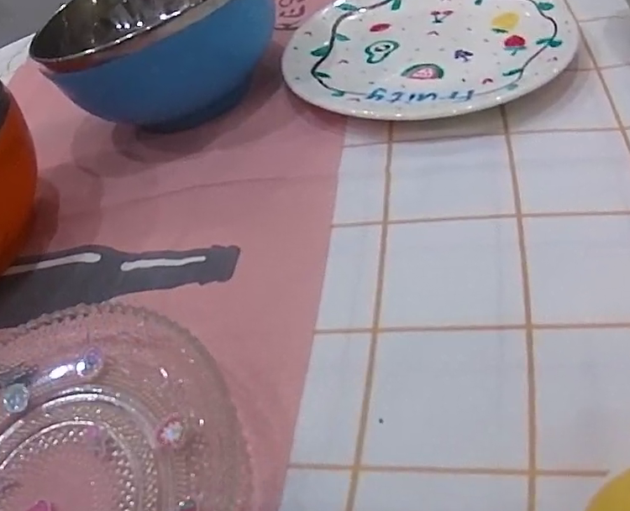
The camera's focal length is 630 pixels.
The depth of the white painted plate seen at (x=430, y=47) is 30 cm.
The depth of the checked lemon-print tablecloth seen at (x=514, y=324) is 19 cm.
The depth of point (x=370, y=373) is 19 cm.
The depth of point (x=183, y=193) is 28 cm.
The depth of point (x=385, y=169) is 26 cm.
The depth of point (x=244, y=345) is 21 cm.
